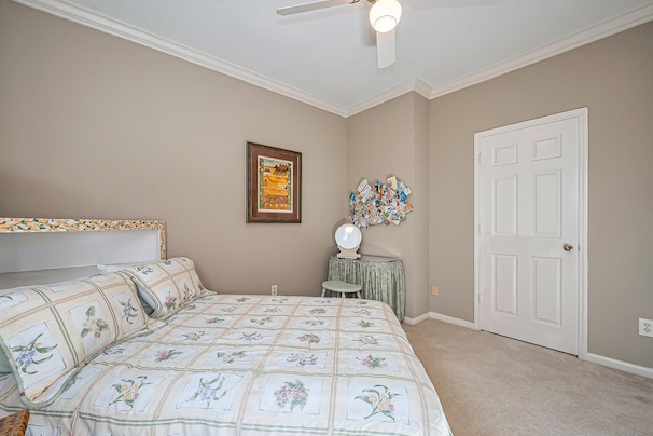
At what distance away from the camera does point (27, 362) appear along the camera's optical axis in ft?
2.98

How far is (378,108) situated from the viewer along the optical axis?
10.8 ft

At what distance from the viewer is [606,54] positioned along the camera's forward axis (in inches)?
83.4

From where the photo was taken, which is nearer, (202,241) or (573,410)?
(573,410)

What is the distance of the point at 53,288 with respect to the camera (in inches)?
44.3

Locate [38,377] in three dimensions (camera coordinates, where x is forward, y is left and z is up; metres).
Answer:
(0.91, 1.05, -0.58)

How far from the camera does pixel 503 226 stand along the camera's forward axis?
2639mm

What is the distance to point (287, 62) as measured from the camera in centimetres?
253

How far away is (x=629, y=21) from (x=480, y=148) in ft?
4.09

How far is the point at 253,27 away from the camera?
2065mm

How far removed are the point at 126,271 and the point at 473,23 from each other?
10.0 ft

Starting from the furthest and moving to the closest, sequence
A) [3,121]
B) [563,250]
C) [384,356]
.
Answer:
[563,250] → [3,121] → [384,356]

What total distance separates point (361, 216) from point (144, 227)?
2.37 m

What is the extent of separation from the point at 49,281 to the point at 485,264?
358 centimetres

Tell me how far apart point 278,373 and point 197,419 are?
30 cm

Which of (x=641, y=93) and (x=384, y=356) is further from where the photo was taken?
(x=641, y=93)

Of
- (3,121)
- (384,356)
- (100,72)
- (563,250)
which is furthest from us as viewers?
(563,250)

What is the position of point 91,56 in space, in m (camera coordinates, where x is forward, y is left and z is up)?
(1.88, 1.75, 1.20)

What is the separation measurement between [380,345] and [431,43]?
97.5 inches

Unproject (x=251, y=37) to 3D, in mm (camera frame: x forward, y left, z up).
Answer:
(2175, 637, 1526)

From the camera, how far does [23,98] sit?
1636 mm

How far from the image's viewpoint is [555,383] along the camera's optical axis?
1.85 meters

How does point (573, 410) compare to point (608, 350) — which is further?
point (608, 350)
